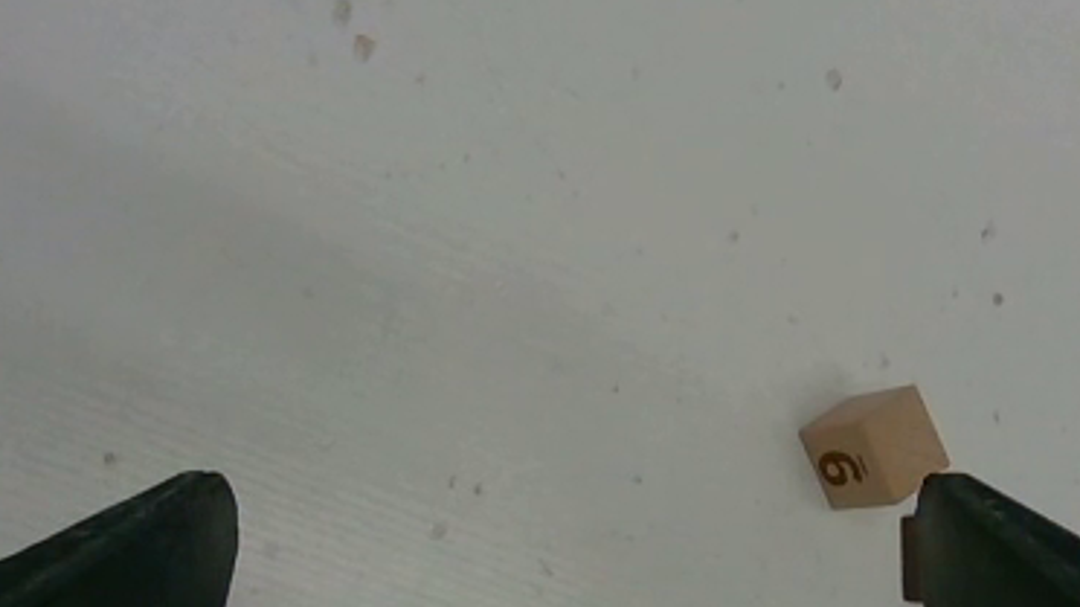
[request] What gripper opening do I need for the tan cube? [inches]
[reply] 1.6
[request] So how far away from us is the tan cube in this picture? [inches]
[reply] 14.1
